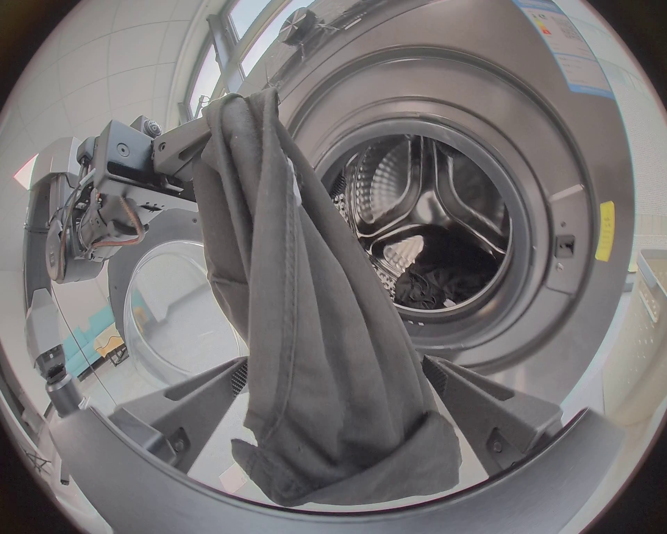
- 0.27 metres: is the surface at column 465, row 191 farther than that from the camera? Write 1 for yes and 0 for no.
- 1
- Straight-line distance, the surface at column 465, row 191 to the surface at column 460, row 293? Round it.
- Approximately 0.24 metres
- What's the distance between the surface at column 484, row 225 and the surface at column 329, row 137? Round it.
- Approximately 0.40 metres
